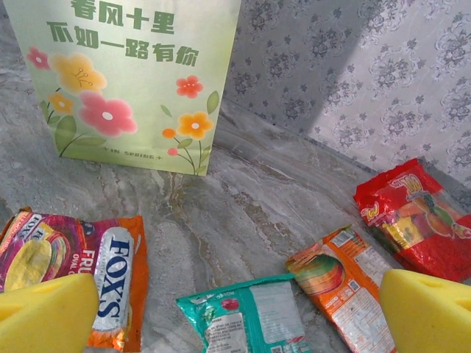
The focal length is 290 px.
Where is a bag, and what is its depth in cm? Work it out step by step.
Position in the image: (128, 73)
Opposite edges: (34, 87), (223, 87)
Apparent size = 223 - 34 = 189 px
Actual size ≈ 20.3 cm
Distance from the camera = focal length · actual size / apparent size = 290 · 20.3 / 189 = 31.1 cm
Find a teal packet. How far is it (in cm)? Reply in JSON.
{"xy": [251, 316], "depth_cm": 27.7}
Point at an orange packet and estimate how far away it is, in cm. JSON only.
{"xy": [339, 271], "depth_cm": 34.7}
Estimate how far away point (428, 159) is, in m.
0.492
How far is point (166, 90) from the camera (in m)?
0.312
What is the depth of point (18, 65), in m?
0.508
